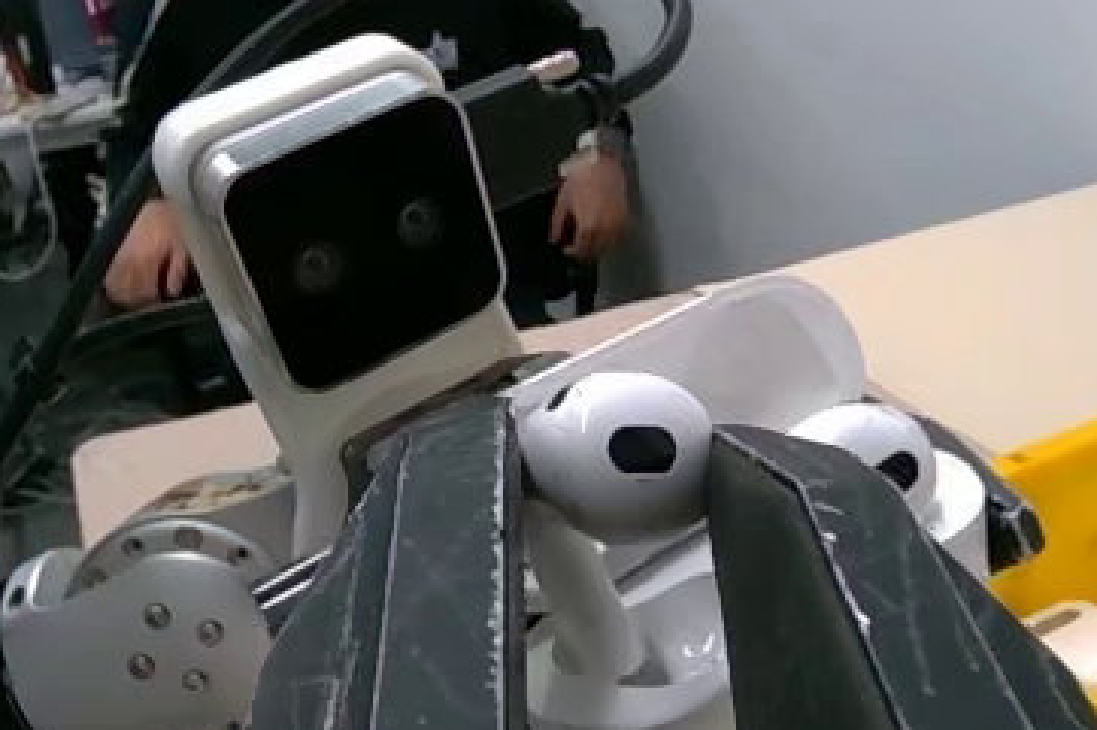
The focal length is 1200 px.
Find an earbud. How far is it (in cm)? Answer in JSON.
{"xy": [877, 431], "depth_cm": 13.4}
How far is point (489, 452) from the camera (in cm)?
8.2
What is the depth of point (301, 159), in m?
0.176
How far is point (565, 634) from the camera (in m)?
0.135
